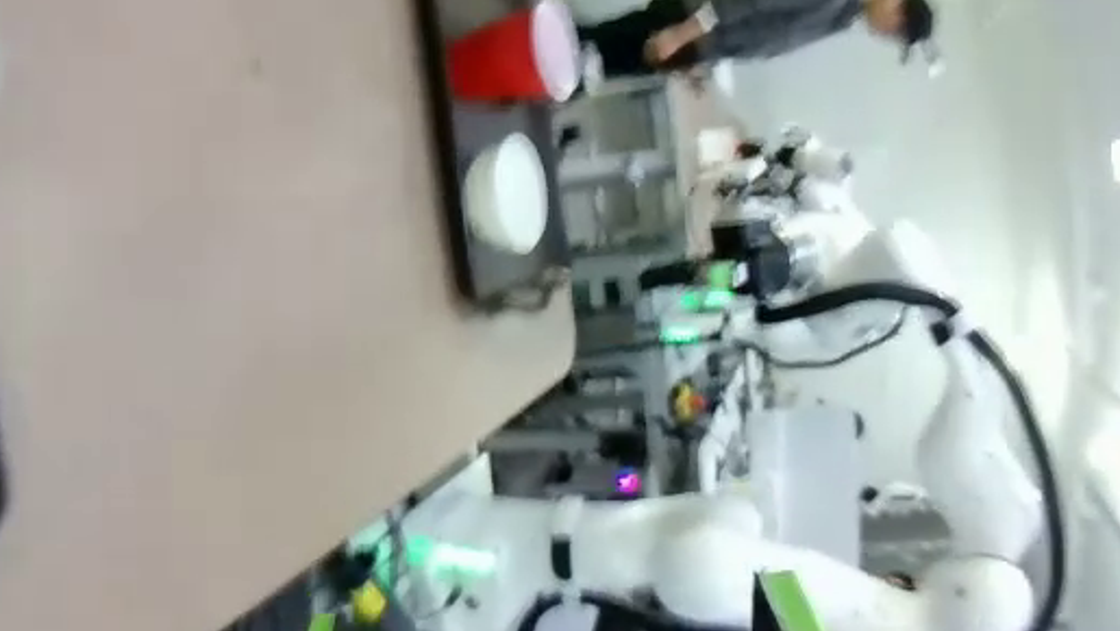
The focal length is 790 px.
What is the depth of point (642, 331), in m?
2.579
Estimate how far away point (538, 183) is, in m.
0.840
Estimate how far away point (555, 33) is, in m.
0.785
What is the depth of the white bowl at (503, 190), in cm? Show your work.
True span ≈ 11.2 cm
Edge pixels: (505, 138), (505, 251)
Span in pixels = 251 - 138 = 113 px
Distance = focal length × true span / span in pixels = 790 × 11.2 / 113 = 78.3 cm
